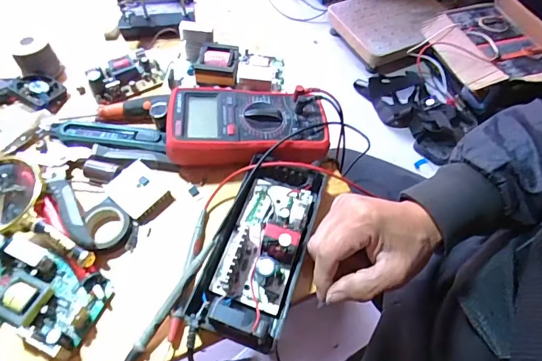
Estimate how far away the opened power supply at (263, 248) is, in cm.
37.7
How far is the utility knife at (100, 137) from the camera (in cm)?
47.0
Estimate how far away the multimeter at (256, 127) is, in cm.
46.0
